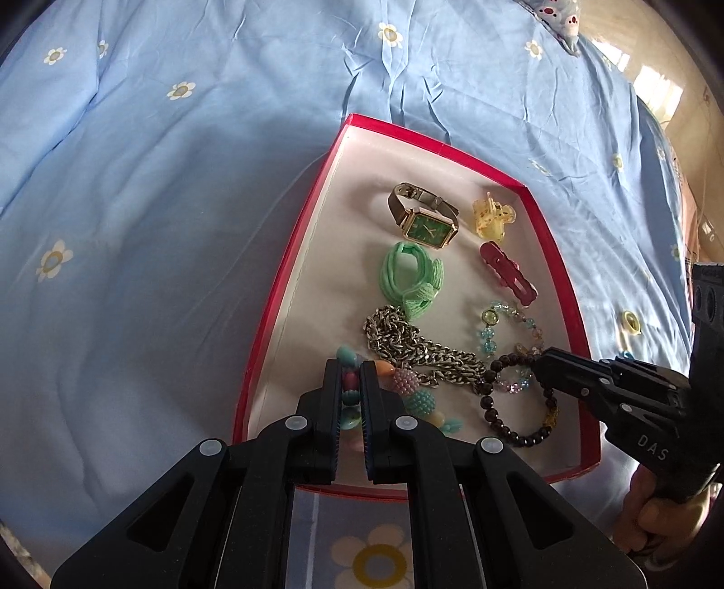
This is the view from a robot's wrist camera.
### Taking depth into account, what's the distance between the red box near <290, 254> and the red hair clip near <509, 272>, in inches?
A straight line from the red box near <290, 254> to the red hair clip near <509, 272> would be 6.2 inches long.

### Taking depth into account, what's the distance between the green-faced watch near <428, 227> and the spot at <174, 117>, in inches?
A straight line from the green-faced watch near <428, 227> to the spot at <174, 117> would be 13.1 inches long.

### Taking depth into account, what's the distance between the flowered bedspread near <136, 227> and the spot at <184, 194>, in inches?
A straight line from the flowered bedspread near <136, 227> to the spot at <184, 194> would be 1.9 inches long.

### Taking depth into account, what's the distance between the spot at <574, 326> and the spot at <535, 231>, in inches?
A straight line from the spot at <574, 326> to the spot at <535, 231> would be 4.3 inches long.

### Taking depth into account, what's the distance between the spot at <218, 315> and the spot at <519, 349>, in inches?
A straight line from the spot at <218, 315> to the spot at <519, 349> would be 7.2 inches long.

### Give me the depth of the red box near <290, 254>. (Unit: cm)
In this image, the depth of the red box near <290, 254> is roughly 12.5 centimetres.

